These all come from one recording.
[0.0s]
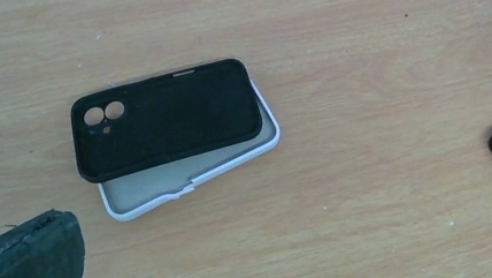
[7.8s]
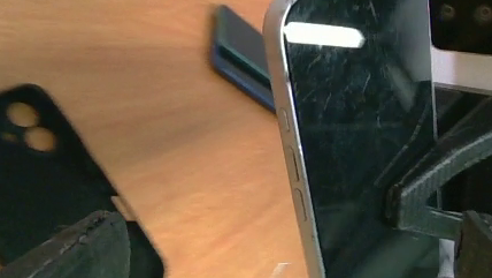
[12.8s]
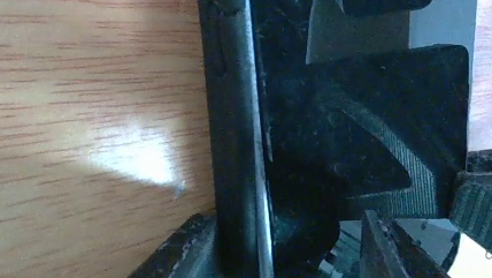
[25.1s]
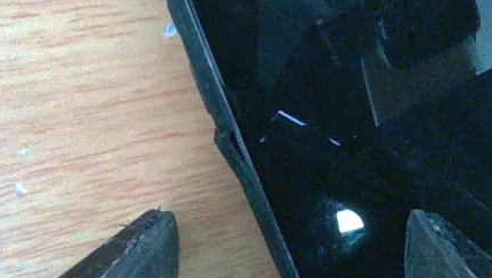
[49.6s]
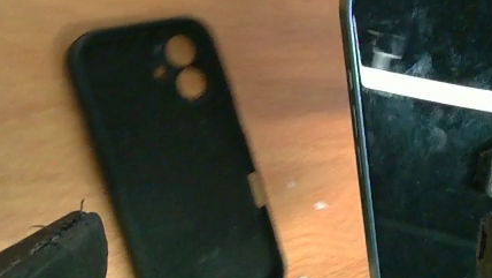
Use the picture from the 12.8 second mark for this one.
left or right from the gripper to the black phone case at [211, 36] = left
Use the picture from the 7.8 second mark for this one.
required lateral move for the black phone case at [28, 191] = left
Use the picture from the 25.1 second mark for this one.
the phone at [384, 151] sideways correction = right by 2.0 cm
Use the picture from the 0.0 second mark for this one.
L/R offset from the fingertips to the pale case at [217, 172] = left by 6.2 cm
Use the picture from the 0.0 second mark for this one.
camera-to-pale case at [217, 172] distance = 36.6 cm
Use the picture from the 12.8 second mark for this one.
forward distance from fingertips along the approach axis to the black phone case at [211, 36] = 0.7 cm
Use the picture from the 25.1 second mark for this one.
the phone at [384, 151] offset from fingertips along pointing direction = 1.1 cm
